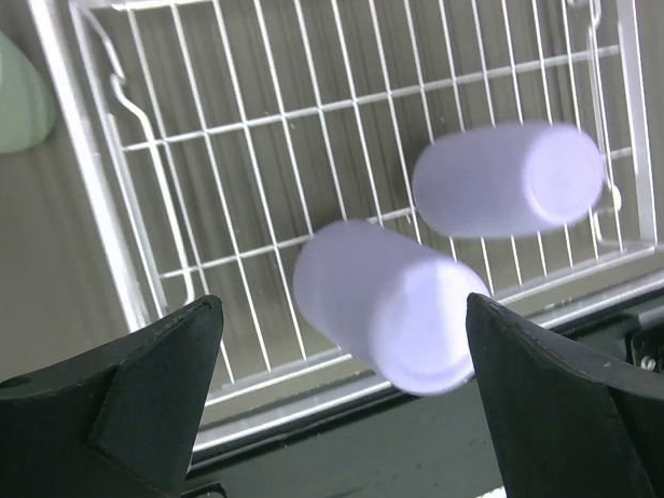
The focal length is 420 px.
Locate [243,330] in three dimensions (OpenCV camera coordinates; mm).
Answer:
(-70, 64, 331)

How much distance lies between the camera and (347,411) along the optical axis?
360mm

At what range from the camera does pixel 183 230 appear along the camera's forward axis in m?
0.314

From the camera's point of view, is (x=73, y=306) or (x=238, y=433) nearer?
(x=73, y=306)

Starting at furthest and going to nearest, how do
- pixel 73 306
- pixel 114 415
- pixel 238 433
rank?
pixel 238 433 → pixel 73 306 → pixel 114 415

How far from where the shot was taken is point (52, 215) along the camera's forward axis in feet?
0.968

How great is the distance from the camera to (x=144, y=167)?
1.000ft

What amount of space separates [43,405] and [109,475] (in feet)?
0.085

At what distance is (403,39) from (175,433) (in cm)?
33.4

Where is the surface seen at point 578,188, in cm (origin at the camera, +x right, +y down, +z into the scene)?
(12.9, -3.2, 21.6)

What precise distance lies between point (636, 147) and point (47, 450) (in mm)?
436

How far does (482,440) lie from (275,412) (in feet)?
0.656

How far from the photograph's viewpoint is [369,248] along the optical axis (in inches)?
8.84

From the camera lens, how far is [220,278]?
0.324 m

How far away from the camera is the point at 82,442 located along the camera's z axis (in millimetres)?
72

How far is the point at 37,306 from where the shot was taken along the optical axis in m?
0.297

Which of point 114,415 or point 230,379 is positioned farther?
point 230,379

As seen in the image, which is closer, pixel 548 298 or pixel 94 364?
pixel 94 364

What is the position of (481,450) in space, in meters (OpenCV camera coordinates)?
(0.140, 0.188, 0.388)

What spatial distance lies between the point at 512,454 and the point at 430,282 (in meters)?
0.080

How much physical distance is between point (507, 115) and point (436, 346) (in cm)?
26.9

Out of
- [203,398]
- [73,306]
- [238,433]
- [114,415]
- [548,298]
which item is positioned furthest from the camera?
[548,298]

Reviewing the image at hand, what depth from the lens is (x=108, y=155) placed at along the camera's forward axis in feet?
0.979
